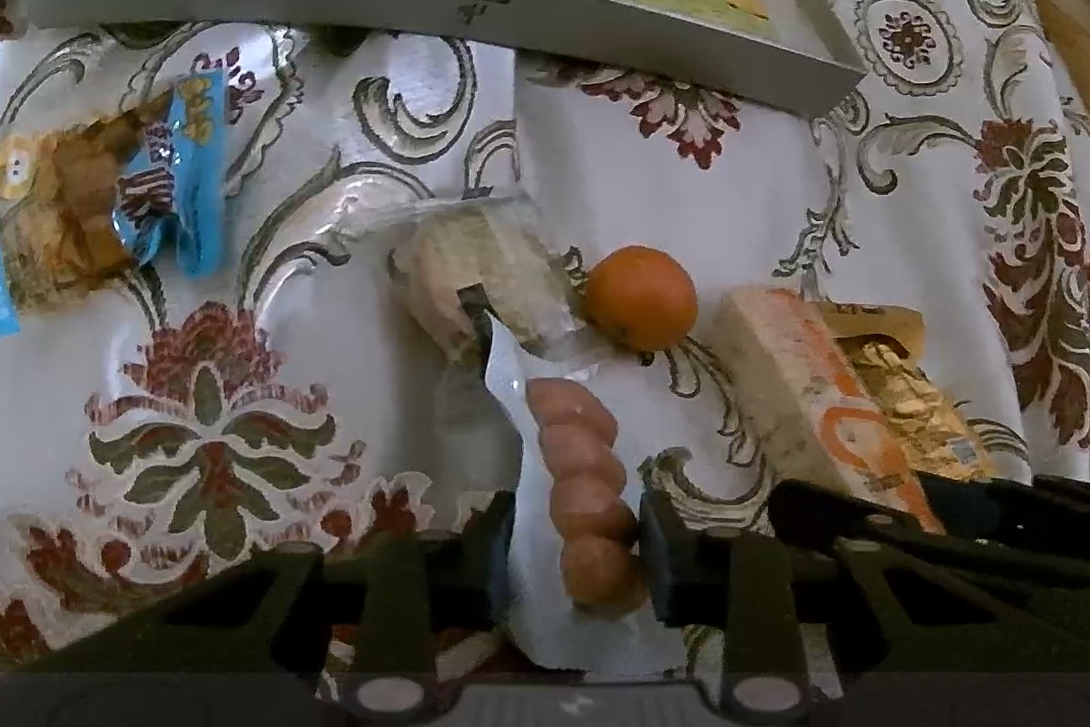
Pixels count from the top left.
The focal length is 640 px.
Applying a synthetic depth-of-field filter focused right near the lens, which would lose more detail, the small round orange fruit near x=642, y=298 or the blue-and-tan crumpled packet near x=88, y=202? the small round orange fruit
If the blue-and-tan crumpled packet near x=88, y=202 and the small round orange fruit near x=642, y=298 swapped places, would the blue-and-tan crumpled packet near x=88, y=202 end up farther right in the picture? yes
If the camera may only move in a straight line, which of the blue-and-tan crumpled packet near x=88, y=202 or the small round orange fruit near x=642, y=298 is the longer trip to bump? the small round orange fruit
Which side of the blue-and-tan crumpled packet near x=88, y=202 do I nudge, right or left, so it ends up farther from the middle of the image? right
